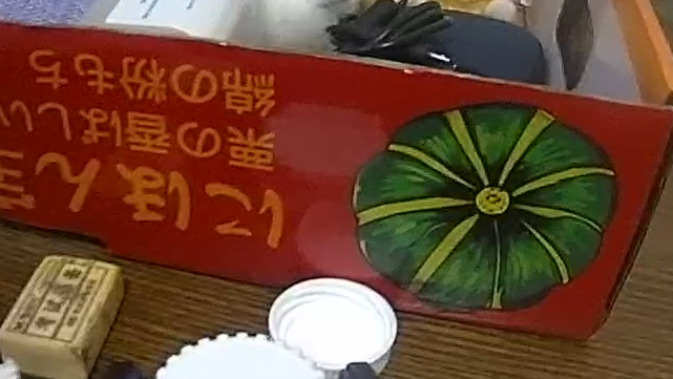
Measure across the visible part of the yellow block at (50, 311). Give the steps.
Actual span ≈ 2.4 cm
Edges: (18, 297), (108, 337)
Span in the image = sqrt((108 - 18)^2 + (337 - 297)^2) = 98 px
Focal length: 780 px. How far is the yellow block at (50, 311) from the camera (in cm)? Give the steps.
Depth = focal length * actual span / span in the image = 780 * 2.4 / 98 = 19.1 cm
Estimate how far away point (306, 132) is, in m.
0.17
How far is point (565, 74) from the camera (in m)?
0.25
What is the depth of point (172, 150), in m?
0.18
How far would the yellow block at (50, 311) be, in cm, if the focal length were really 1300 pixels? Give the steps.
Depth = focal length * actual span / span in the image = 1300 * 2.4 / 98 = 31.8 cm
